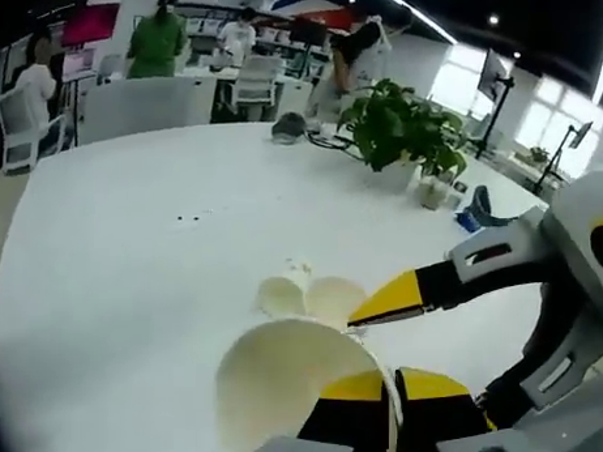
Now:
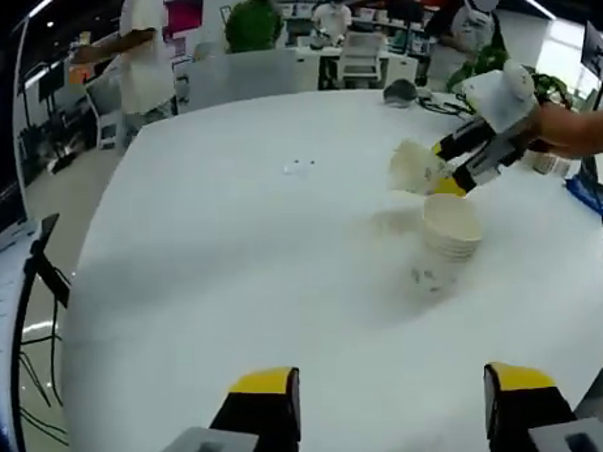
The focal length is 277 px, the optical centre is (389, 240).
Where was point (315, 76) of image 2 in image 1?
[209, 101]
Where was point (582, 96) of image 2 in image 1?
[476, 116]
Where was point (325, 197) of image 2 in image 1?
[212, 262]
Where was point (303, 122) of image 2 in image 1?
[190, 164]
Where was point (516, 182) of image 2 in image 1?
[405, 223]
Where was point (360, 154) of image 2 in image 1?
[246, 205]
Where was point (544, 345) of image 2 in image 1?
hidden
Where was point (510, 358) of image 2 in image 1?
hidden
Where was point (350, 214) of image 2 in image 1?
[238, 281]
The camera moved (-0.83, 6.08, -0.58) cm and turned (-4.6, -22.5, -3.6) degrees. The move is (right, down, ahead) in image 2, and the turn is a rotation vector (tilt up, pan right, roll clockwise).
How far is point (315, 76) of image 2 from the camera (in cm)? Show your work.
Same point in image 1: (209, 101)
Lens distortion: too large to triangulate
Estimated depth ≈ 247.2 cm
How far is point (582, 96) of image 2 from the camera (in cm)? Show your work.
Same point in image 1: (476, 116)
Lens distortion: too large to triangulate
Estimated depth ≈ 375.1 cm
